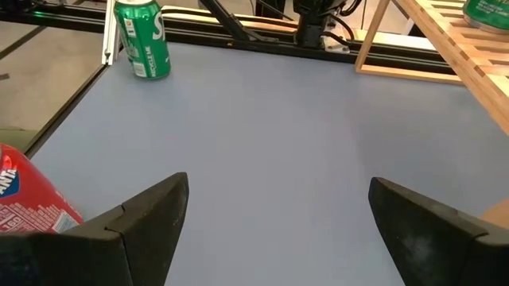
Suppose the green can @ (138,15) moved straight down the image without any sideways drift. Would it end up in the left half of the frame? yes
Would it be correct to say the red can @ (36,210) sits farther from the lens than the green can @ (138,15)? no
